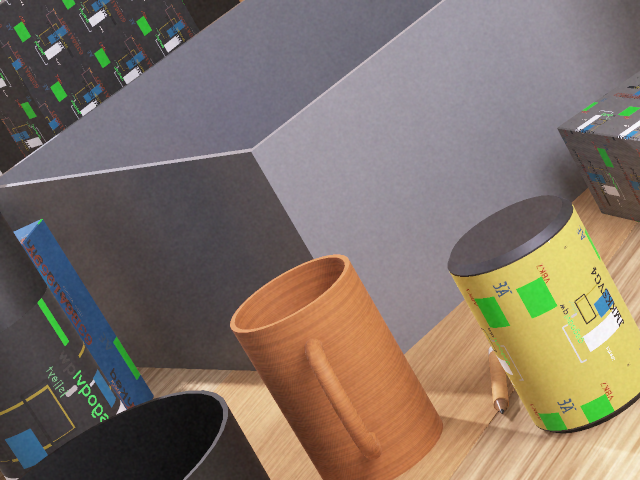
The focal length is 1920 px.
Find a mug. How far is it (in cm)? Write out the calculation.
Position in the image: (337, 372)
Edges: (280, 409), (396, 342)
Size in pixels = sqrt((396 - 280)^2 + (409 - 342)^2) = 134 px
True size ≈ 7.6 cm
Distance from the camera = focal length * true size / size in pixels = 1920 * 7.6 / 134 = 108.9 cm
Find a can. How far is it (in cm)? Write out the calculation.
Position in the image: (550, 313)
Edges: (497, 212), (607, 419)
Size in pixels = sqrt((607 - 497)^2 + (419 - 212)^2) = 234 px
True size ≈ 12.6 cm
Distance from the camera = focal length * true size / size in pixels = 1920 * 12.6 / 234 = 103.4 cm
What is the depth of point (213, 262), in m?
1.303
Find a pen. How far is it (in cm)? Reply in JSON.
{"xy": [498, 383], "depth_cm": 110.6}
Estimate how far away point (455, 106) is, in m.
1.274
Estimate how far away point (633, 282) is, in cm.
115.8
